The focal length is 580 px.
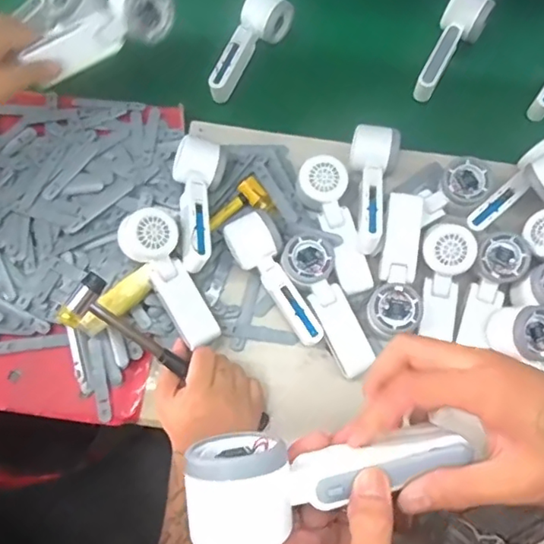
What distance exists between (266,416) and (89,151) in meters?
0.394

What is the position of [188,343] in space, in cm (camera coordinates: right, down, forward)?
(-9.3, 7.9, 64.3)

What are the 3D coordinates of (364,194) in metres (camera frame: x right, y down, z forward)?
(0.107, -0.091, 0.669)

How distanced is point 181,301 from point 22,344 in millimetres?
197

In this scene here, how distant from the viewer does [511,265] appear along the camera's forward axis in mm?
642

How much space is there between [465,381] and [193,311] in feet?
1.246

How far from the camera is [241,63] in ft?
2.512

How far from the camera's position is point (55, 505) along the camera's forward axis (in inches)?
30.12

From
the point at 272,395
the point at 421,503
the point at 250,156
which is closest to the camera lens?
the point at 421,503

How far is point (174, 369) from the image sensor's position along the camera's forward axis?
0.614 meters

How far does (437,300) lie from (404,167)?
0.185 metres

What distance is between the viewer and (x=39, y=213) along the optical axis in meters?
0.699

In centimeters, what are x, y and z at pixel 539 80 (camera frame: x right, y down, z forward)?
(37.1, -26.5, 79.6)

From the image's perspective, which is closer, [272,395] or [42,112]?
[272,395]

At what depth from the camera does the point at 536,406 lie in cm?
30.9

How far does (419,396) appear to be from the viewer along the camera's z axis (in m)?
0.331

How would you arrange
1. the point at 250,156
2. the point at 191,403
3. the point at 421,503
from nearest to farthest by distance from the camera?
1. the point at 421,503
2. the point at 191,403
3. the point at 250,156

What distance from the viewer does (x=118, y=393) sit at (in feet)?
2.129

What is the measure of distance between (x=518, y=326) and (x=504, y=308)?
0.041 metres

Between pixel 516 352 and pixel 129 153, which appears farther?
pixel 129 153

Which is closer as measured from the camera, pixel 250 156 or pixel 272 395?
pixel 272 395

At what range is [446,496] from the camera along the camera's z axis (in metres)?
0.318

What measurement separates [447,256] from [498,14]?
39.9 cm
